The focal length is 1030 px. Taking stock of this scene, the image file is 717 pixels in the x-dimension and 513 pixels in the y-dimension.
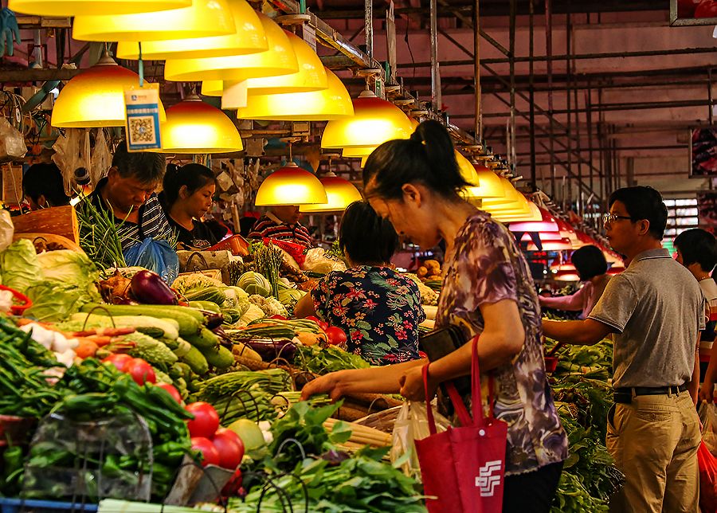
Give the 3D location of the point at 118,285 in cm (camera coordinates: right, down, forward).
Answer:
(-88, 11, 379)

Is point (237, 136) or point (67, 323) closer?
point (67, 323)

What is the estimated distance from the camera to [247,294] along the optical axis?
552cm

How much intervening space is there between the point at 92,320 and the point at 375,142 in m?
2.09

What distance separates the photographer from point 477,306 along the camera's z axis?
3021 mm

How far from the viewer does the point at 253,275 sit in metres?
6.22

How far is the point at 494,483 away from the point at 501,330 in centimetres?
45

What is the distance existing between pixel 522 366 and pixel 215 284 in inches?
101

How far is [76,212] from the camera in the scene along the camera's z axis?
4.53 m

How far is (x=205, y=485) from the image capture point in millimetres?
2330

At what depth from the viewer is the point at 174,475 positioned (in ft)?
7.41

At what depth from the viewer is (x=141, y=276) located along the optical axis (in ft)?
12.1

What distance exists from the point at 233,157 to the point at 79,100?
542 cm

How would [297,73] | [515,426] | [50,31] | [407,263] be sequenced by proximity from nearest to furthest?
[515,426], [297,73], [50,31], [407,263]

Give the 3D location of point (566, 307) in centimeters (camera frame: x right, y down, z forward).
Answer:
(218, 53, 1082)

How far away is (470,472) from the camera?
2.96m

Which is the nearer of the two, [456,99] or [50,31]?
[50,31]

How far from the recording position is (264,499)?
2438mm

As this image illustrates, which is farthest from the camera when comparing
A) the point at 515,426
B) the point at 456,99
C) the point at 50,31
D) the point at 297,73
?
the point at 456,99

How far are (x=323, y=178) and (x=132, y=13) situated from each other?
18.4 ft

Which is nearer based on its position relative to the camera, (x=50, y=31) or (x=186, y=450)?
(x=186, y=450)

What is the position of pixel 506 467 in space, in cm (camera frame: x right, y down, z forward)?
(44, 63, 309)

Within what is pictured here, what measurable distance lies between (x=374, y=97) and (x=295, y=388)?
69.7 inches
